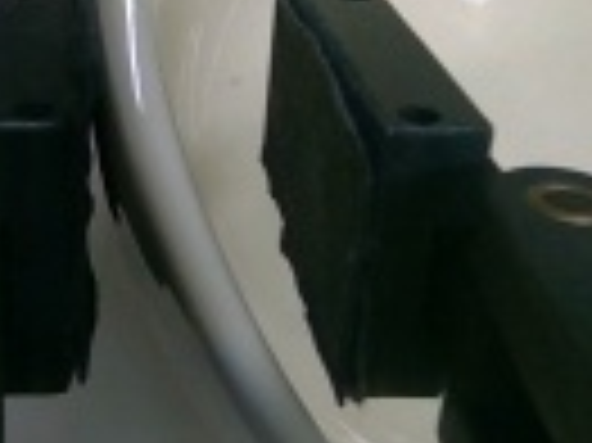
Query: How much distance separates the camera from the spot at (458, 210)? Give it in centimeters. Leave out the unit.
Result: 7.7
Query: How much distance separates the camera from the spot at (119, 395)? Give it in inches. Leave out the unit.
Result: 4.8
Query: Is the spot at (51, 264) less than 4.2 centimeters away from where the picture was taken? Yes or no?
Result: no
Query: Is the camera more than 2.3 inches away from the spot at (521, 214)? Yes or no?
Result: yes
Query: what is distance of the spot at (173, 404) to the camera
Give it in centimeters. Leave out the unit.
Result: 12.5
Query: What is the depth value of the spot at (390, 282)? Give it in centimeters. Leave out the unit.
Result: 7.9
